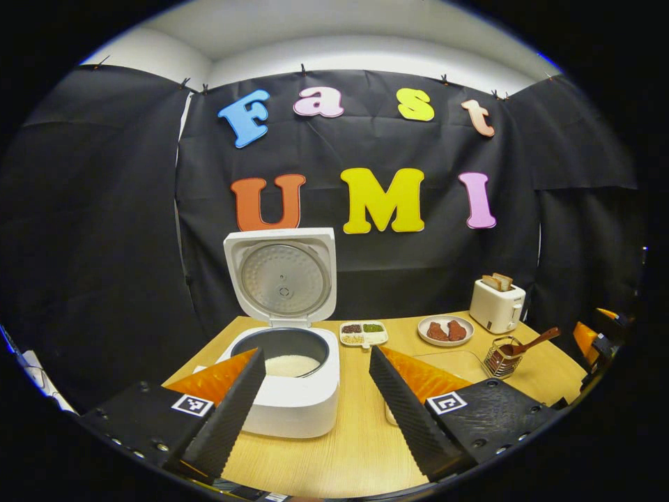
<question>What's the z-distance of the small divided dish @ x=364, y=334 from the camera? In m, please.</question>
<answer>Roughly 0.671 m</answer>
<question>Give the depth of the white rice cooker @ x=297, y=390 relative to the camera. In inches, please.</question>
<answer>Roughly 9.2 in</answer>
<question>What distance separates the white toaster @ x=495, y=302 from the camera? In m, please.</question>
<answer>Roughly 0.543 m</answer>
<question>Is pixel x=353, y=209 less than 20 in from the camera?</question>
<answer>Nope</answer>
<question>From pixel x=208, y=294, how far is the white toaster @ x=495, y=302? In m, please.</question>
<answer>Roughly 1.098 m</answer>
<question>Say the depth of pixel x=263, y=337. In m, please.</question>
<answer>Roughly 0.431 m</answer>
